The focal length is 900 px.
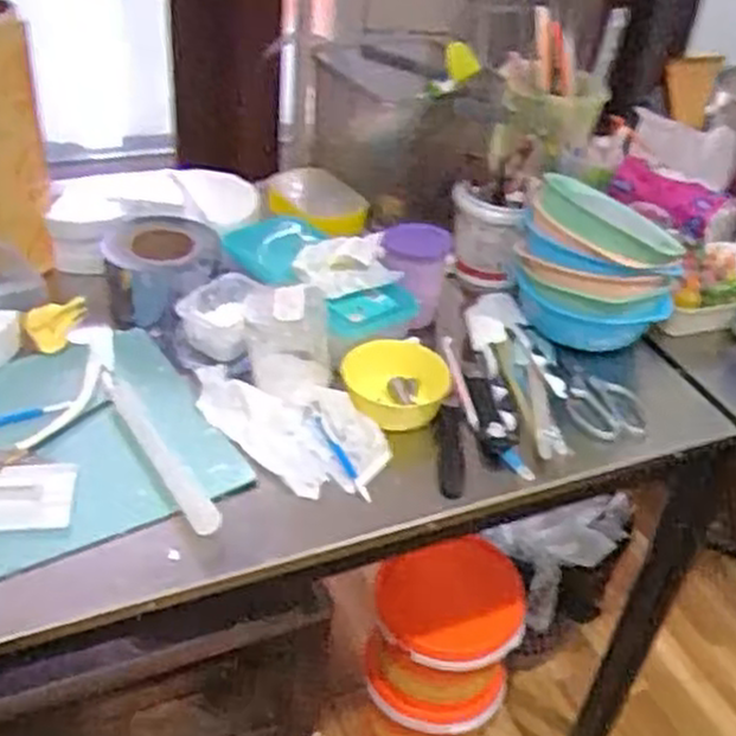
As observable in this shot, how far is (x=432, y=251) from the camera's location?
1042 millimetres

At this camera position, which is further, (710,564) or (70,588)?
(710,564)

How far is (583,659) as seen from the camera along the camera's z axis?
1.57 meters

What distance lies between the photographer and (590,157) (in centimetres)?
121.6

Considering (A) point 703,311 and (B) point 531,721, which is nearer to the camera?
(A) point 703,311

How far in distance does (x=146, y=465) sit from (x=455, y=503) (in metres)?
0.30

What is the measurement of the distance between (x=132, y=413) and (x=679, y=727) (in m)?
1.09

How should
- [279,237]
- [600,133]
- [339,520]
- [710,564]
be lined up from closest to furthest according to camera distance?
[339,520] → [279,237] → [600,133] → [710,564]

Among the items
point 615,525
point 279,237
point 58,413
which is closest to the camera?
point 58,413

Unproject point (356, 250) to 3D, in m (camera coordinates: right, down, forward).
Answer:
(-0.014, -0.140, 1.072)

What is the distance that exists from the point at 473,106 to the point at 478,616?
684 millimetres

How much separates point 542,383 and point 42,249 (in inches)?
24.22

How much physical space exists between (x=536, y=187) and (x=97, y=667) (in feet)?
2.64

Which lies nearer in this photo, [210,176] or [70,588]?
[70,588]

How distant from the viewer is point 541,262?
1.02 meters

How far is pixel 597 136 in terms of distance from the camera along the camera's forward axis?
1.20 m

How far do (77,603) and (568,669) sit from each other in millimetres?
1070

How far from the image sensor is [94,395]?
947 millimetres

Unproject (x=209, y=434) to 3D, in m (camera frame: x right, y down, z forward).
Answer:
(-0.160, 0.067, 0.909)

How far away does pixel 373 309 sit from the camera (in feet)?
3.29

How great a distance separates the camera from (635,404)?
102.9 centimetres

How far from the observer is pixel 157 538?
80.3 cm

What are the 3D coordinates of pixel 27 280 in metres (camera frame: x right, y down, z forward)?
(-0.388, -0.100, 1.036)
